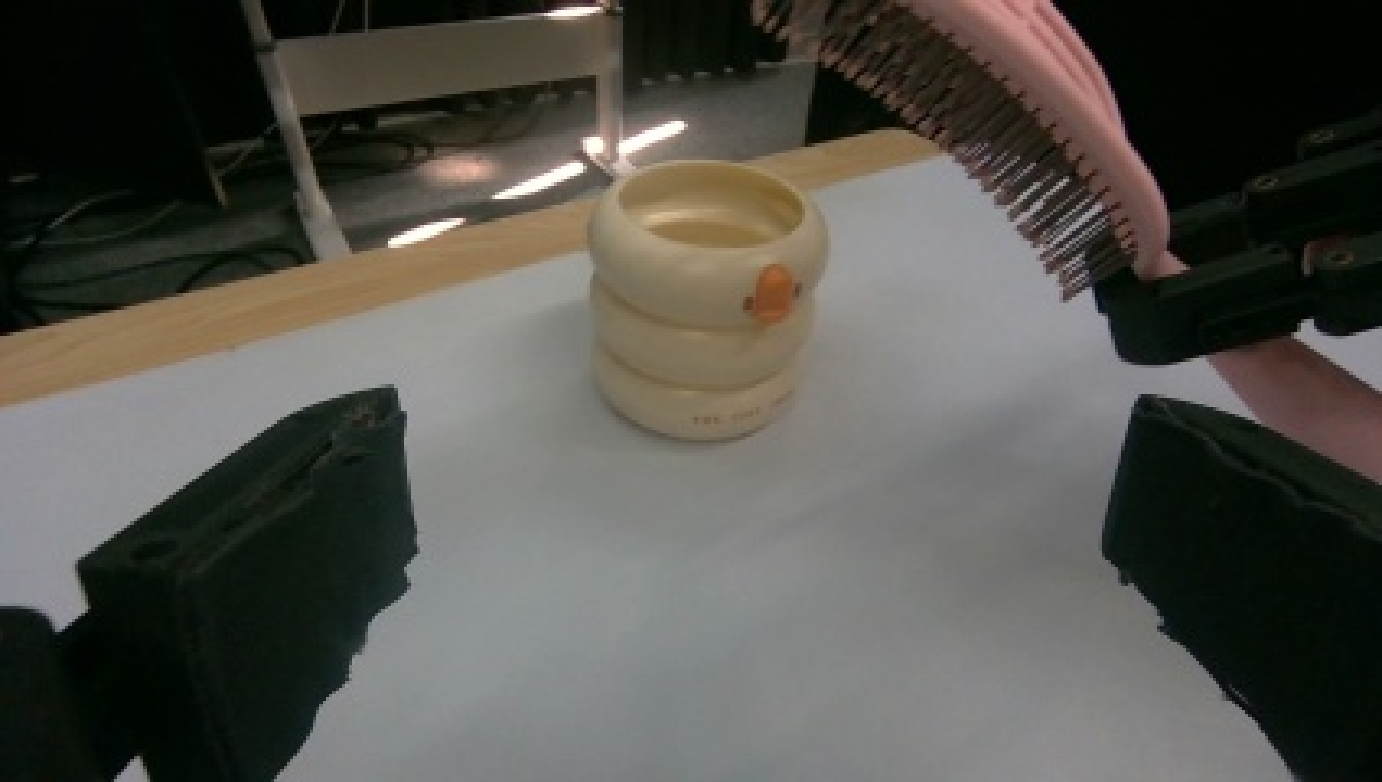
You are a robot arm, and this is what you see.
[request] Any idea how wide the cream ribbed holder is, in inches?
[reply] Around 3.7 inches, I'd say.
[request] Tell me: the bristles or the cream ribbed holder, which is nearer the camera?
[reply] The bristles are the nearer one.
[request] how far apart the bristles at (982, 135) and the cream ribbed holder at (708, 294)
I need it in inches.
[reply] I'd say 4.9 inches.
